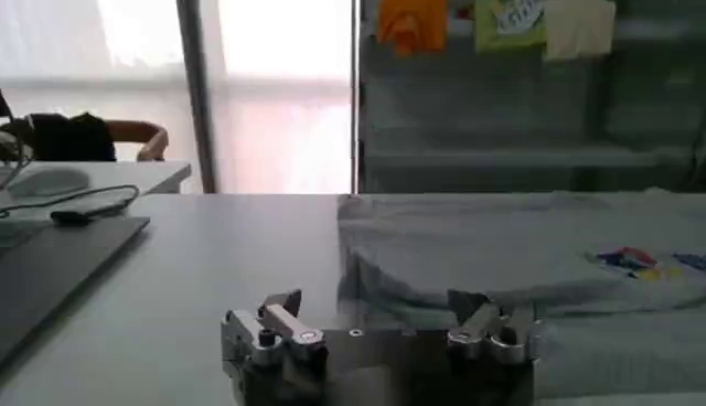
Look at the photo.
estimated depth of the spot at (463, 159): 108 centimeters
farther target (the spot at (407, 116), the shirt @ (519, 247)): The spot at (407, 116)
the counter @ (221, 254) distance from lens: 38 centimeters
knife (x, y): No knife in view
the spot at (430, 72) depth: 135 centimeters
